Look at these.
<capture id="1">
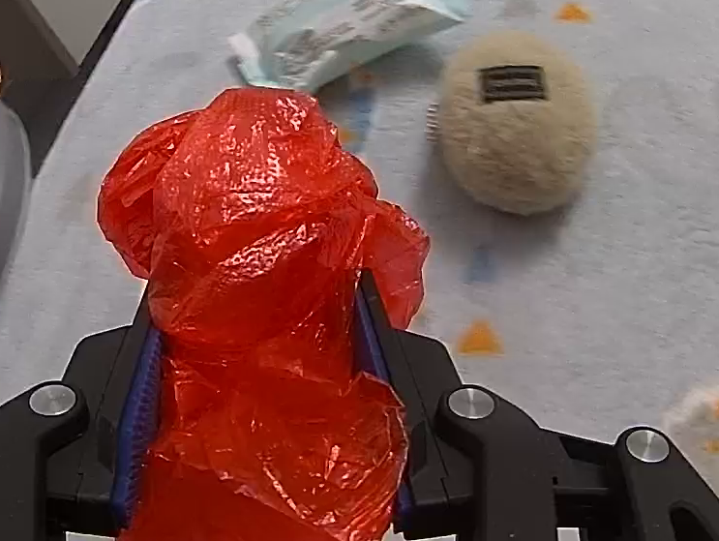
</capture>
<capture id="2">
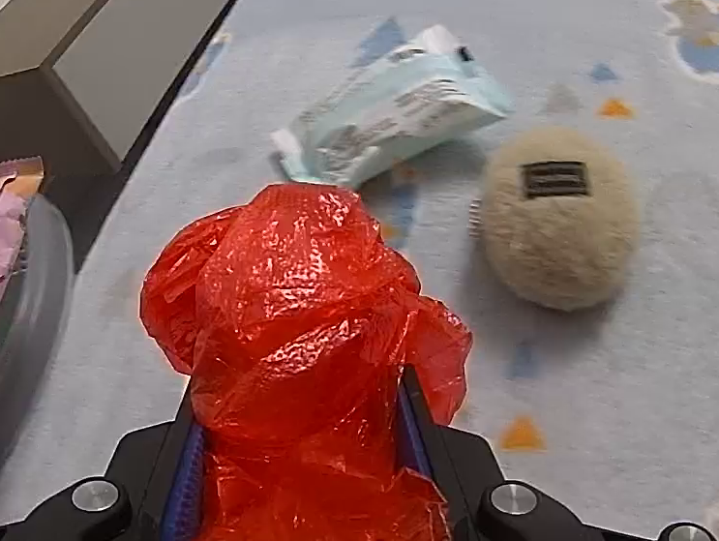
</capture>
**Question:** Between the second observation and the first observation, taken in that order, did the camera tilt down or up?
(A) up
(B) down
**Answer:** B

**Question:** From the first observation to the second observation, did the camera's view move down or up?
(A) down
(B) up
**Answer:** B

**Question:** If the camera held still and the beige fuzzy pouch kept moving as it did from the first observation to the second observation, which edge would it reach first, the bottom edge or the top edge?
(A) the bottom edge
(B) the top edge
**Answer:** A

